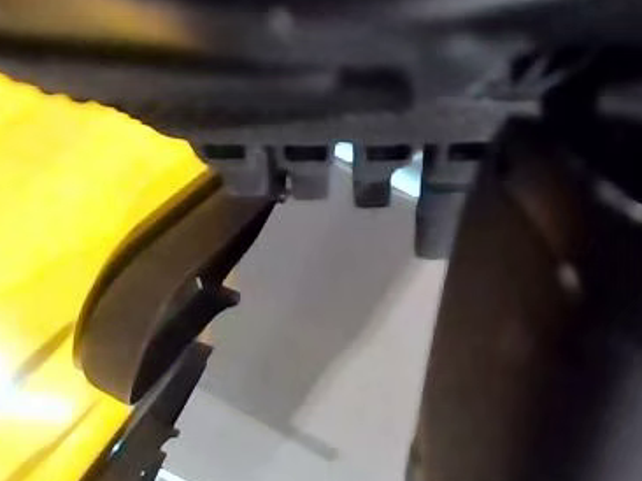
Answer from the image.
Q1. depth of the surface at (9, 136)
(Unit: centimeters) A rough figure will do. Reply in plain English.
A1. Looks like 15 cm.

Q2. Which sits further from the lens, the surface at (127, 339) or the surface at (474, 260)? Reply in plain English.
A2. the surface at (127, 339)

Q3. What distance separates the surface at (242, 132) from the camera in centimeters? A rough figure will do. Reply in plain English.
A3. Roughly 8 cm.

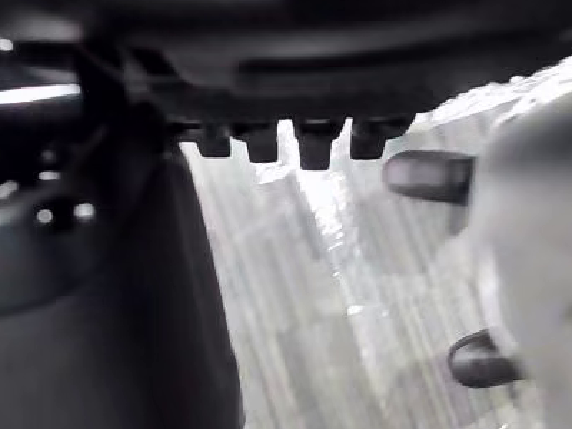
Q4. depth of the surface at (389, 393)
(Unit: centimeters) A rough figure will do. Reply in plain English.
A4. Looks like 67 cm.

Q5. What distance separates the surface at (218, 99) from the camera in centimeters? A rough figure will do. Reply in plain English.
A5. Roughly 6 cm.

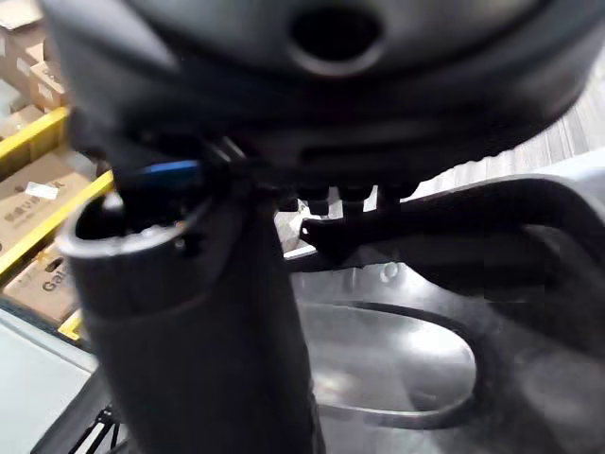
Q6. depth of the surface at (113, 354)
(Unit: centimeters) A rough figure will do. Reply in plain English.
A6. Looks like 6 cm.

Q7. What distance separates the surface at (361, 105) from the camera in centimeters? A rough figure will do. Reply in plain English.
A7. Roughly 5 cm.

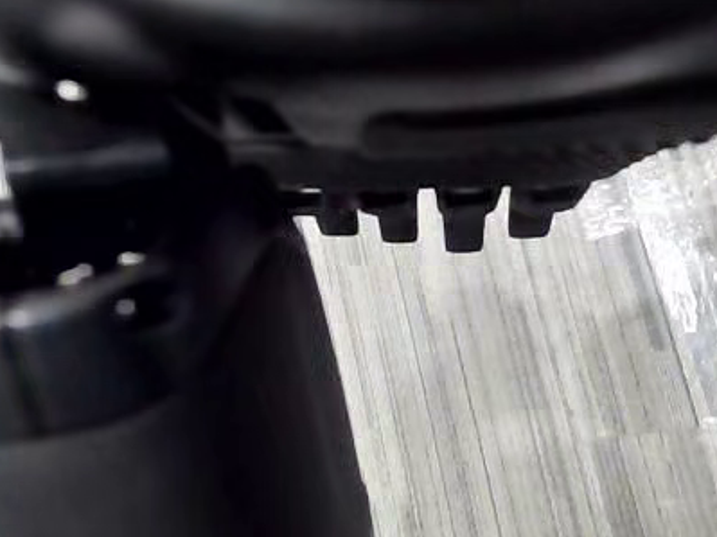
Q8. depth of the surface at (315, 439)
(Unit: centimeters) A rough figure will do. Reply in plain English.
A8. Looks like 6 cm.

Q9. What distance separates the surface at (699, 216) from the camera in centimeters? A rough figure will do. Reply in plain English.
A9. Roughly 56 cm.

